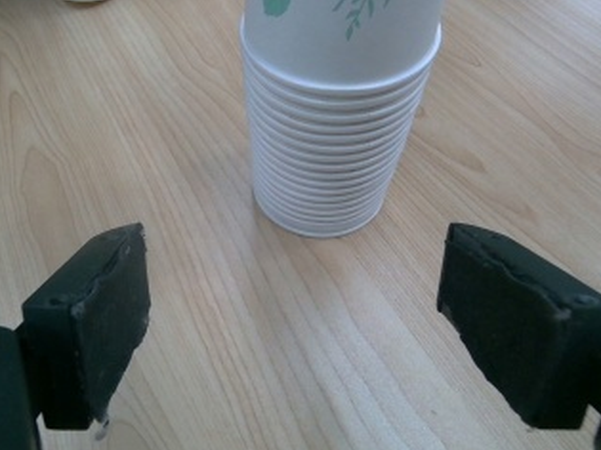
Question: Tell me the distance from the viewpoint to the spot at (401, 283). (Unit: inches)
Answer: Estimated at 8.0 inches.

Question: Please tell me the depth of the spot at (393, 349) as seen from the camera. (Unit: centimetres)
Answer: I'd say 18.6 centimetres.

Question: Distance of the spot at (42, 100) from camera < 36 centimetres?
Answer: Yes.

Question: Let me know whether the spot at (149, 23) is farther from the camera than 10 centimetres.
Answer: Yes.

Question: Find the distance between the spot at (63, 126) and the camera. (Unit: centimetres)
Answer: Its depth is about 25.0 centimetres.

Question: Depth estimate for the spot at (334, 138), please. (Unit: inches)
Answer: 6.1 inches, roughly.

